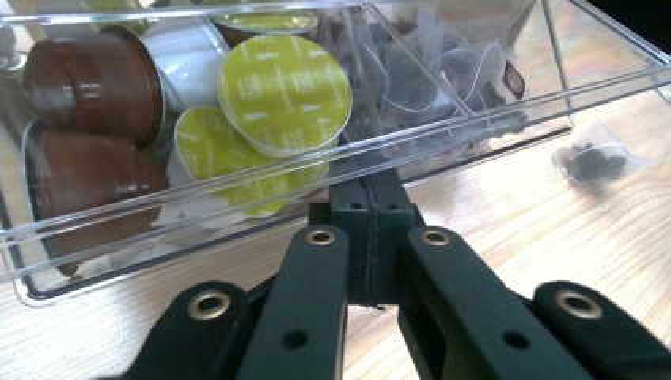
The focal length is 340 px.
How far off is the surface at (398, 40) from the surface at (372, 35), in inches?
0.6 in

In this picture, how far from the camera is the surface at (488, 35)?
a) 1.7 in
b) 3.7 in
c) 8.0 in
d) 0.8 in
c)

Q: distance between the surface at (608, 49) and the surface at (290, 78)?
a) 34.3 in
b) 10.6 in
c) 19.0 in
c)

